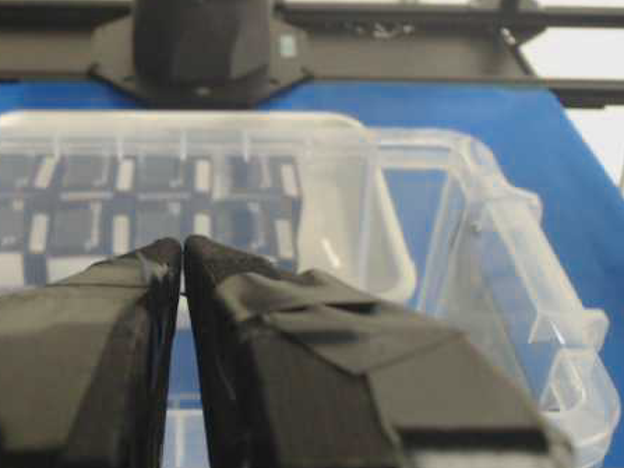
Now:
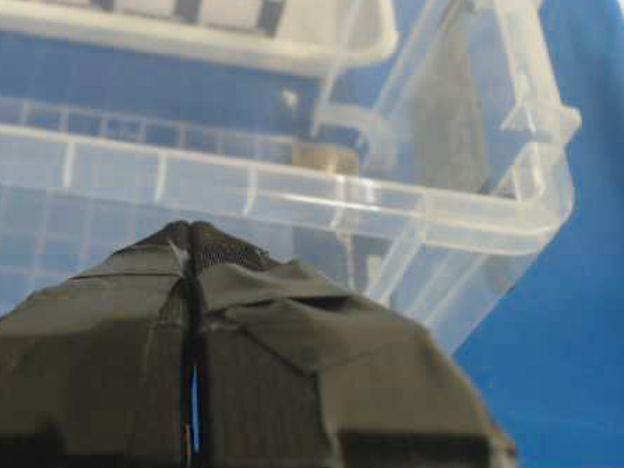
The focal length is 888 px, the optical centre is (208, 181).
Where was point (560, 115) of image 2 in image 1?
[584, 318]
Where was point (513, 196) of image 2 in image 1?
[557, 409]
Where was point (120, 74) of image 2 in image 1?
hidden
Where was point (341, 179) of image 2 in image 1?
hidden
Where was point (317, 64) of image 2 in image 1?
hidden
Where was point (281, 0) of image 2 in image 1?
[294, 257]
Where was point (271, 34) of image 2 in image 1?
hidden
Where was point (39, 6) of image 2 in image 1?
hidden
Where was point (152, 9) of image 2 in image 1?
hidden
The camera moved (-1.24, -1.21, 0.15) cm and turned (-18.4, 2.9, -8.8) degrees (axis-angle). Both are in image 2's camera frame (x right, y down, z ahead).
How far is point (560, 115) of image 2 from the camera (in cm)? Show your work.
In image 1: (584, 318)
Lens distortion: small
Without the rotation = (584, 318) rotated by (18.4, -2.9, 8.8) degrees = (527, 83)
Parallax in x = 527 - 560 = -33 px
Pixels from centre = 527 - 208 = 319 px
Depth = (focal length · move right - pixels from centre · move ahead) / parallax = (888 · (-1.24) - 319 · 0.15) / (-33) = (-1101.12 - 47.85) / (-33) = -1148.97 / (-33) = 34.8 cm
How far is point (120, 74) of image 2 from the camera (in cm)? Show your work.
In image 1: hidden, so can't triangulate
Depth by eye ≈ 52.4 cm
